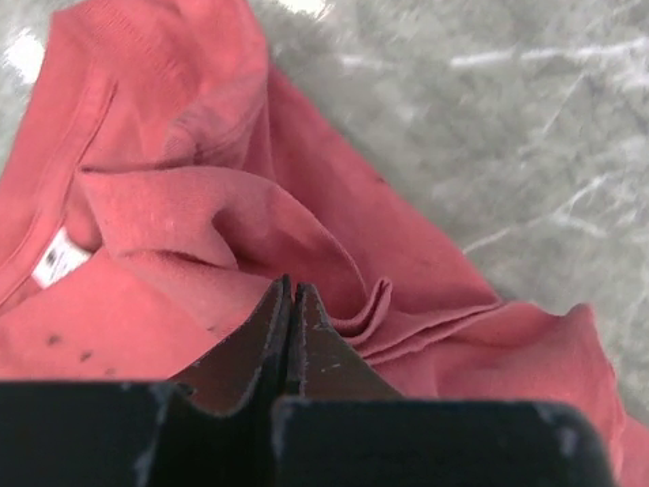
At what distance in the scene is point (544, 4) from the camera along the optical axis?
205mm

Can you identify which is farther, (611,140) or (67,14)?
(611,140)

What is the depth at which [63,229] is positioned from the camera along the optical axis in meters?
0.21

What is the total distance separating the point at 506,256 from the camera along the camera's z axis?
243mm

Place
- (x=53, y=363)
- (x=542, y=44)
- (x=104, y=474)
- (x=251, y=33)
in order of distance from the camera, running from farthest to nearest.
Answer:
(x=53, y=363) → (x=542, y=44) → (x=251, y=33) → (x=104, y=474)

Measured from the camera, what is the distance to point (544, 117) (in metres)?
0.22

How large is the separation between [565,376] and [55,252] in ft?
0.72

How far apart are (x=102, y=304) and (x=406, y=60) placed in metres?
0.16

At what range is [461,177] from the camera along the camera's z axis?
0.23 meters

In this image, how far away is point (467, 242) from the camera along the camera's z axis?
0.783 ft

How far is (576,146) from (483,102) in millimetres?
47

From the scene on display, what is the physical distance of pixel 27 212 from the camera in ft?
0.69

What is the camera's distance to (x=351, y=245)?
222 mm

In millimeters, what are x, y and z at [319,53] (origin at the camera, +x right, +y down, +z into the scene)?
(-2, -73, 204)

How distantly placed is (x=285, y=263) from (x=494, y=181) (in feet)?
0.32

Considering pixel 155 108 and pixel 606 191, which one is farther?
pixel 606 191

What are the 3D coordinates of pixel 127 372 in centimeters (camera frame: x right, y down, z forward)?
(-8.8, 5.7, 23.6)

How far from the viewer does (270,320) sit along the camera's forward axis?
0.367 ft

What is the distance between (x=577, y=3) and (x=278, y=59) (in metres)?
0.12

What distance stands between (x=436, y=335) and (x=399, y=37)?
122 millimetres

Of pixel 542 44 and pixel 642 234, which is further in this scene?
pixel 642 234

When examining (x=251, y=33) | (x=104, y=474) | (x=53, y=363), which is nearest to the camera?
(x=104, y=474)

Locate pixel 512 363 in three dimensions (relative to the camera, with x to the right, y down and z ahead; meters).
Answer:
(0.081, 0.052, 0.231)
